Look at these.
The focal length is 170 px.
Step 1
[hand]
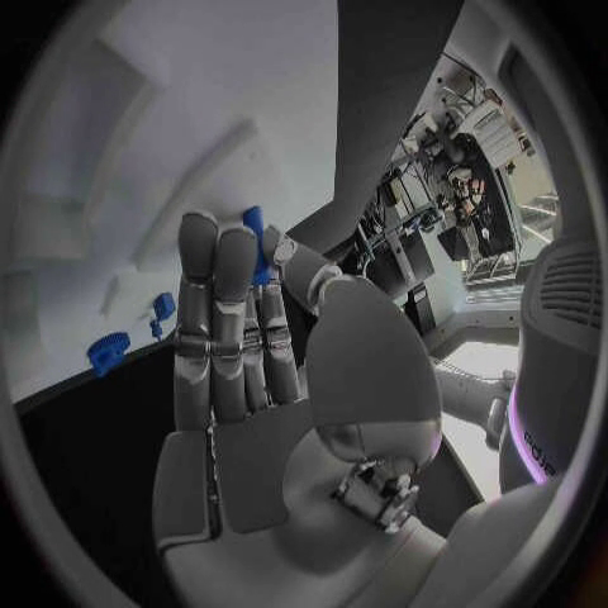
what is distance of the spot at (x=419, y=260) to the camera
From the viewpoint of this photo, the spot at (x=419, y=260) is 1035 mm away.

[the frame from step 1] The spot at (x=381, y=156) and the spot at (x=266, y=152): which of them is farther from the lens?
Ranking the spot at (x=381, y=156) and the spot at (x=266, y=152) by depth, the farther comes out as the spot at (x=381, y=156).

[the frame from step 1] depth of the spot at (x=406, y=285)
The distance between the camera and the spot at (x=406, y=285) comes out to 1091 mm.

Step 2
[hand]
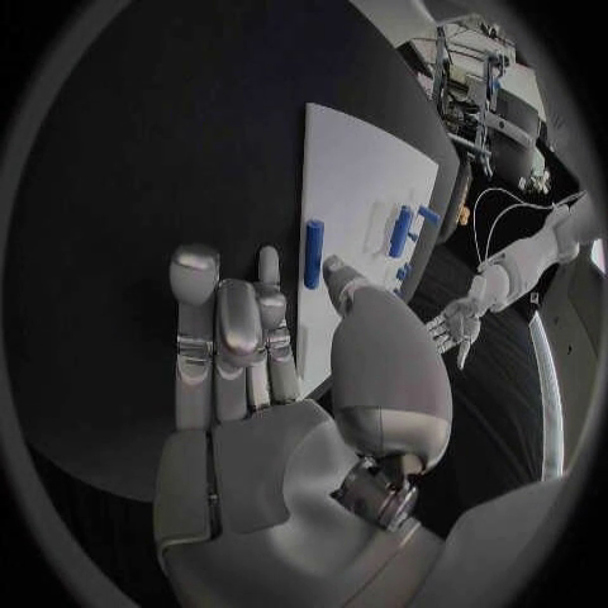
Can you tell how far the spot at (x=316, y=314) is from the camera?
In this image, the depth of the spot at (x=316, y=314) is roughly 214 mm.

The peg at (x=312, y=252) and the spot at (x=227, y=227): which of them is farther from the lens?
Between the peg at (x=312, y=252) and the spot at (x=227, y=227), the object deeper in the scene is the peg at (x=312, y=252).

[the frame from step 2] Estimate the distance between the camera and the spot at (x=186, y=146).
The range from the camera to the spot at (x=186, y=146) is 65 mm.

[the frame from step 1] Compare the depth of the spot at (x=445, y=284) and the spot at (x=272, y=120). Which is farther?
Seen from the camera, of the spot at (x=445, y=284) and the spot at (x=272, y=120) the further one is the spot at (x=445, y=284).

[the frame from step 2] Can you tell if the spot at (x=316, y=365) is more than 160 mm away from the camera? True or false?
True

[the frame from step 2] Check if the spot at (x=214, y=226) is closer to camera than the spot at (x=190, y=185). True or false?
False

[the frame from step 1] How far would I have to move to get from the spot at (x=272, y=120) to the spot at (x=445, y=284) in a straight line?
A string stretched from the spot at (x=272, y=120) to the spot at (x=445, y=284) would measure 3753 mm.

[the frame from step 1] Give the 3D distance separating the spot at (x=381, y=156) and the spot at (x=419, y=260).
distance from the spot at (x=381, y=156) to the spot at (x=419, y=260) is roughly 1169 mm

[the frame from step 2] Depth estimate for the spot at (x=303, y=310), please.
The estimated depth of the spot at (x=303, y=310) from the camera is 193 mm.

